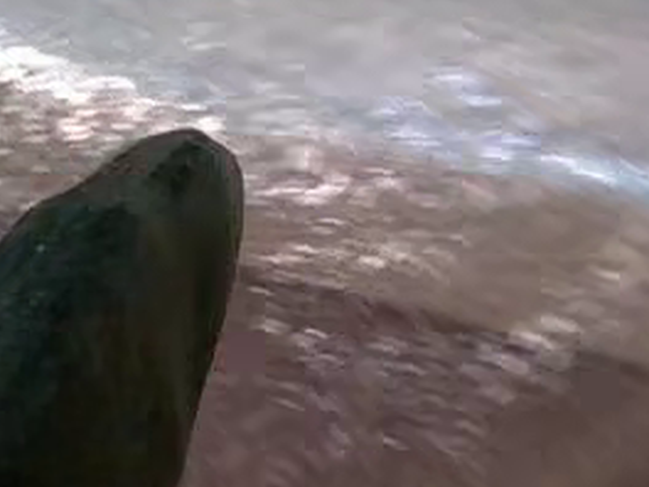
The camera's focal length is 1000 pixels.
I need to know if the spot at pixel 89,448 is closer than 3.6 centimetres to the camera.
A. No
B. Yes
A
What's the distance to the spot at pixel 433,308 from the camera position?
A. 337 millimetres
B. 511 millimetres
A
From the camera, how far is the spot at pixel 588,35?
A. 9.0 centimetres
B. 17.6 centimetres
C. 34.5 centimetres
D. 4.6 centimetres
C
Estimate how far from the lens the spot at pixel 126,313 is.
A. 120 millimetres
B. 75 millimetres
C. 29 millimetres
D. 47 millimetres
B
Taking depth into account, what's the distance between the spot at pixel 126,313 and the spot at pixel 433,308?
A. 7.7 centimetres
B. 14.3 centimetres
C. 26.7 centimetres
C
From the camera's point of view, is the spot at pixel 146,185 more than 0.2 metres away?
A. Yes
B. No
B
